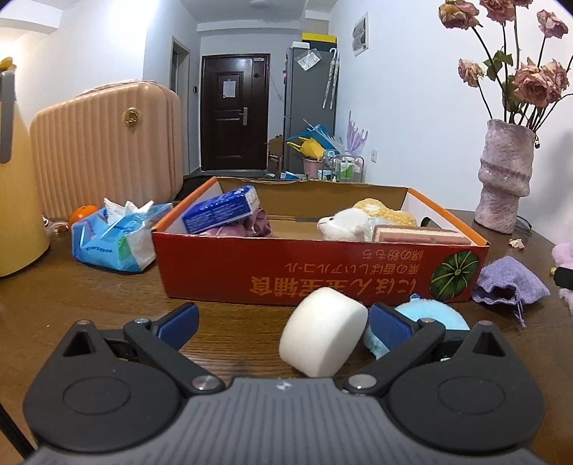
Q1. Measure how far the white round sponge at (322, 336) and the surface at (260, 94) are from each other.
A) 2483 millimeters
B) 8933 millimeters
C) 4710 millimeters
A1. C)

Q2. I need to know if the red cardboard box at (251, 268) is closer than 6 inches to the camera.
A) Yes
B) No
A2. B)

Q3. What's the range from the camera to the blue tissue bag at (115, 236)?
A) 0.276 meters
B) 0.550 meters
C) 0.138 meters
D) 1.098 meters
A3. A)

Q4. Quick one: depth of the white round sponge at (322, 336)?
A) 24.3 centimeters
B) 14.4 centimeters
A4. B)

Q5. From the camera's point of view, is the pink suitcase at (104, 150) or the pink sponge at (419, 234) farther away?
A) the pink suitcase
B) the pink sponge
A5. A)

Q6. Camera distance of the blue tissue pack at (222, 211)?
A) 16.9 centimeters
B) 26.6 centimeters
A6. B)

